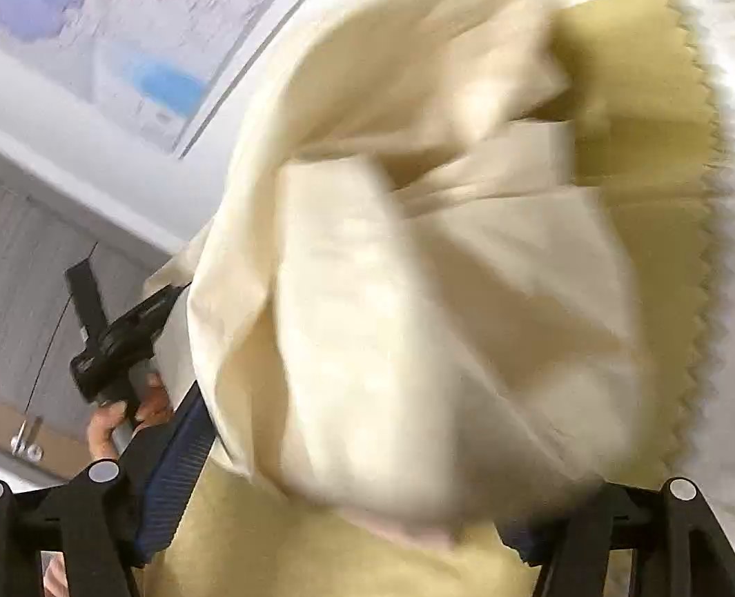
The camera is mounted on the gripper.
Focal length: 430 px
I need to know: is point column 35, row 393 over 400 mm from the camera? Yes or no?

yes

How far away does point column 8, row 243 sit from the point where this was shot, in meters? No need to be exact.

about 0.81 m

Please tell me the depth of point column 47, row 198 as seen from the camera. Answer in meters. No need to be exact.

about 0.83 m

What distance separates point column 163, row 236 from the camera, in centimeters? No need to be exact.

about 102 cm

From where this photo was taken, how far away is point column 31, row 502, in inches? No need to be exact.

about 2 in

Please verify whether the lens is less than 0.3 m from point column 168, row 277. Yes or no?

no

